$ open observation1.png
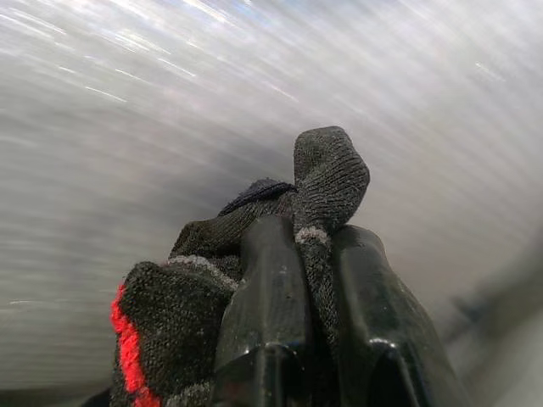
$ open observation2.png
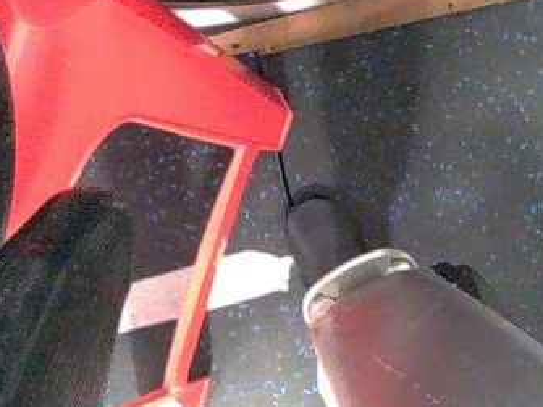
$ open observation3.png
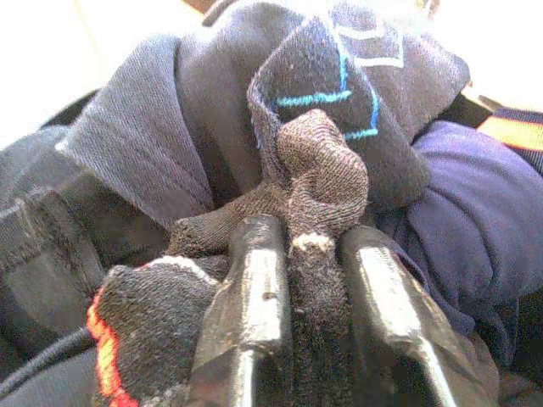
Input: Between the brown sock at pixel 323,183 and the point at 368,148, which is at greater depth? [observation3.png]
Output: point at 368,148
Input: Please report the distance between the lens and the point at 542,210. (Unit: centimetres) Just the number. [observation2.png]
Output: 63.3
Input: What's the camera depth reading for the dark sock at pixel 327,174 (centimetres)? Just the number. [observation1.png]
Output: 9.0
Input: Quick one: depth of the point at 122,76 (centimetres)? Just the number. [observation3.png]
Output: 10.7
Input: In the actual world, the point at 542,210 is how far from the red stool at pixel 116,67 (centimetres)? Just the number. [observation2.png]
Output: 47.7
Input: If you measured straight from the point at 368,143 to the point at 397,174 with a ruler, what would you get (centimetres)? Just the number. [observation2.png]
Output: 4.3
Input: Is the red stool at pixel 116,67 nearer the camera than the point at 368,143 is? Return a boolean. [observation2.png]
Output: true
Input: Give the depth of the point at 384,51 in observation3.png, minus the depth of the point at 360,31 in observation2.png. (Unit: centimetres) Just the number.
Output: -55.5
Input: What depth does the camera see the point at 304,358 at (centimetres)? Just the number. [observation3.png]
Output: 7.4
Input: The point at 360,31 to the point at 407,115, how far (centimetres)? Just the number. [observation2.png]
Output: 11.7
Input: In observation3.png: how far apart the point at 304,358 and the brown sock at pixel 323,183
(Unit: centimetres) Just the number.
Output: 4.3
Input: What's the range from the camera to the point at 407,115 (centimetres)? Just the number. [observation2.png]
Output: 63.2
